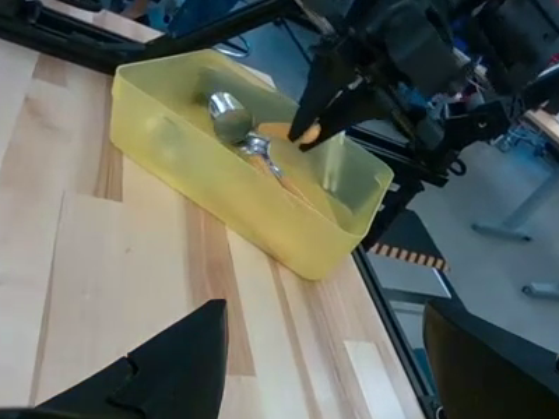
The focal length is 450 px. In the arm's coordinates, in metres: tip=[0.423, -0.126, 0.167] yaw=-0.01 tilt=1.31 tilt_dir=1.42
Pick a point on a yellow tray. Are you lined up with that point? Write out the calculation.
Yellow tray: pixel (310, 231)
Spot straight below the gripper: below the picture
Error right in the picture ≈ 0.072 m
Error up in the picture ≈ 0.230 m
Picture right, in the arm's axes = (cos(yaw), sin(yaw)) = (cos(-0.01), sin(-0.01)) = (1.000, -0.010)
Picture up, in the arm's axes = (-sin(yaw), cos(yaw)) = (0.010, 1.000)
Move = error right × picture right + error up × picture up = 0.072 × (1.000, -0.010) + 0.230 × (0.010, 1.000) = (0.074, 0.229) m
Target = tip + move = (0.423, -0.126) + (0.074, 0.229) = (0.497, 0.103) m
Distance to move = √(0.074² + 0.229²) = 0.241 m
Lined up (within 0.02 m)? 0.241 ≥ 0.02, so no
